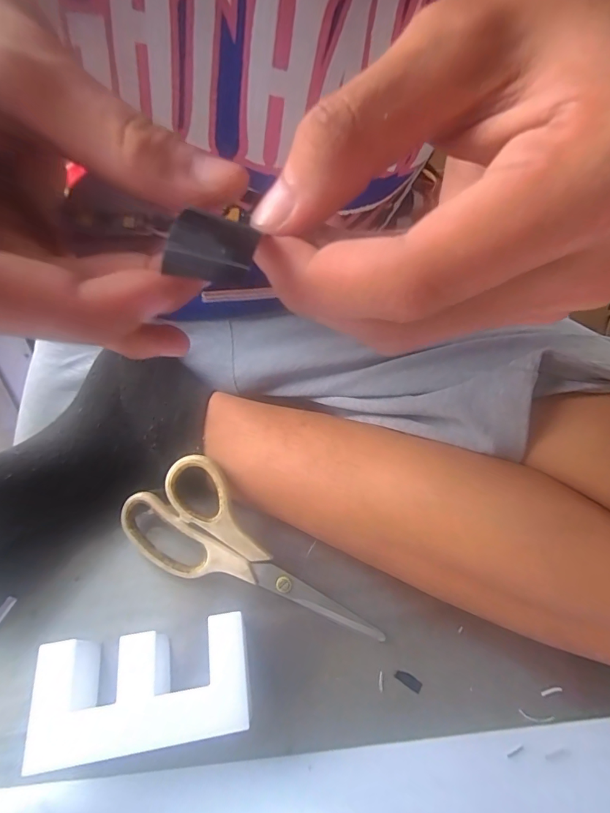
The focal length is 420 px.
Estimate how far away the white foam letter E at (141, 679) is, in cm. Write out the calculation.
Edges: (29, 711), (247, 674)
Actual span ≈ 12.6 cm
Span in the image = √((247 − 29)² + (711 − 674)²) = 221 px
Depth = focal length × actual span / span in the image = 420 × 12.6 / 221 = 23.9 cm
